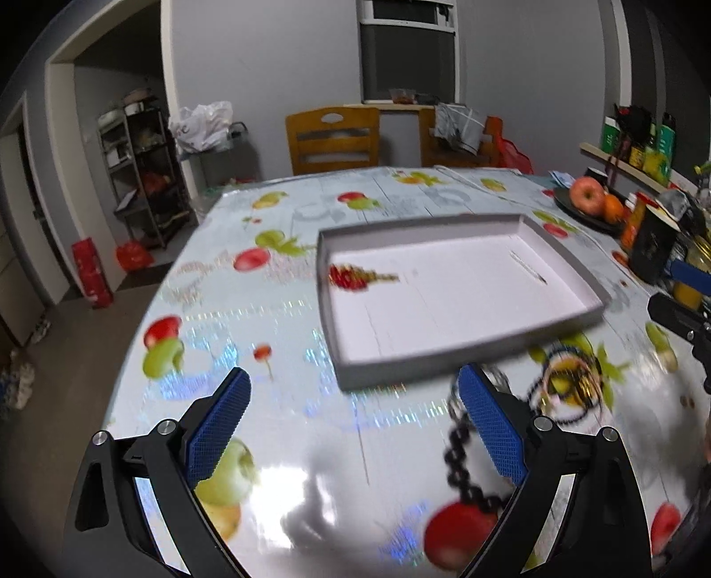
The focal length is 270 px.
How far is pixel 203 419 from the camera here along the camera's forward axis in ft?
0.237

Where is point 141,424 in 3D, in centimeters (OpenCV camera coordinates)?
(-18.6, 11.4, 16.3)

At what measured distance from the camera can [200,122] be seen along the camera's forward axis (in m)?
0.817

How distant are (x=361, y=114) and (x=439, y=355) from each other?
46.12 inches

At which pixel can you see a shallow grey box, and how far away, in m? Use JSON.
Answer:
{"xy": [444, 355], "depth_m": 0.183}

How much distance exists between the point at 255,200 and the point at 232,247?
0.603ft

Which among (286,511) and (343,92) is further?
(343,92)

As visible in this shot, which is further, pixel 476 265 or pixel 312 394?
pixel 476 265

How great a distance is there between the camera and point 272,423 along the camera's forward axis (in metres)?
0.176

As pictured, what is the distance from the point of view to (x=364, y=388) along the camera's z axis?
0.637 feet

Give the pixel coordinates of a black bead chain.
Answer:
(458, 458)

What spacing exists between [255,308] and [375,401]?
0.512 ft

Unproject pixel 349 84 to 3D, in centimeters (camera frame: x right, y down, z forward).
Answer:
(-2.9, -98.0, 100.6)

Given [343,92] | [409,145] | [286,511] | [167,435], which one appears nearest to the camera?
[167,435]

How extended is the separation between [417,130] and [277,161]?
71.9cm

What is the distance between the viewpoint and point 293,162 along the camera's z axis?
1127 mm

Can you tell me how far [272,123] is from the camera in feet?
3.540

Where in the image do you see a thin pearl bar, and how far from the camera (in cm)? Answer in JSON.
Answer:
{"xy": [527, 268], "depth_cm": 29.4}

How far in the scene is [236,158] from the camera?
1.166m

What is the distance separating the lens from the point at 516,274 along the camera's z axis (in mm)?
288
